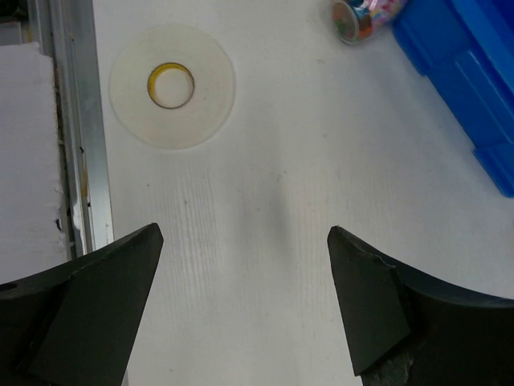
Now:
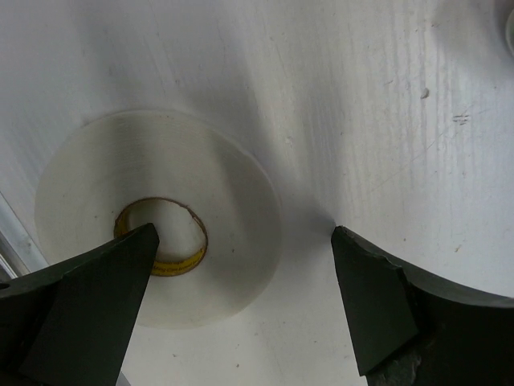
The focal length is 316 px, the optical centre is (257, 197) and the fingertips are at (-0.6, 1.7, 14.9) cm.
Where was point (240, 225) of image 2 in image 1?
[212, 84]
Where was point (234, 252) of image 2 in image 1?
[205, 99]
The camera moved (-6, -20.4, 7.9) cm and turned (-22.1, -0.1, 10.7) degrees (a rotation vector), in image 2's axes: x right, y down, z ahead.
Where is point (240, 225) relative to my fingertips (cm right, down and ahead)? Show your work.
In image 1: (212, 84)
Lens distortion: small
With the camera's turn undone = (212, 84) rotated by (22.1, 0.1, -10.7) degrees = (163, -70)
Disparity in y = -70 − 225 = -295 px
Pixels from centre = -70 − 197 = -267 px
Depth = (focal length × move down − pixels from centre × move ahead) ÷ disparity = (316 × (-20.4) − (-267) × 7.9) ÷ (-295) = (-6446.4 − (-2109.3)) ÷ (-295) = -4337.1 ÷ (-295) = 14.7 cm
Right of the camera = (x − centre x) × depth ÷ focal length = (240 − 257) × 14.7 ÷ 316 = -0.8 cm
Down from the camera = (y − centre y) × depth ÷ focal length = (225 − 197) × 14.7 ÷ 316 = 1.3 cm
From the fingertips = (right, down, depth) − fingertips = (-0.8, 1.3, 14.7) − (-0.6, 1.7, 14.9) = (-0.2, -0.4, -0.2) cm
Between the fingers? yes
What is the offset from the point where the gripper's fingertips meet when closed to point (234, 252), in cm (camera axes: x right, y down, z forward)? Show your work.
In image 1: (205, 99)
Lens distortion: small
With the camera's turn undone = (205, 99) rotated by (22.1, 0.1, -10.7) degrees = (160, -45)
Disparity in y = -45 − 252 = -297 px
Pixels from centre = -45 − 197 = -242 px
Depth = (focal length × move down − pixels from centre × move ahead) ÷ disparity = (316 × (-20.4) − (-242) × 7.9) ÷ (-297) = (-6446.4 − (-1911.8)) ÷ (-297) = -4534.6 ÷ (-297) = 15.3 cm
Right of the camera = (x − centre x) × depth ÷ focal length = (234 − 257) × 15.3 ÷ 316 = -1.1 cm
Down from the camera = (y − centre y) × depth ÷ focal length = (252 − 197) × 15.3 ÷ 316 = 2.7 cm
From the fingertips = (right, down, depth) − fingertips = (-1.1, 2.7, 15.3) − (-0.6, 1.7, 14.9) = (-0.5, 1.0, 0.4) cm
Between the fingers? yes
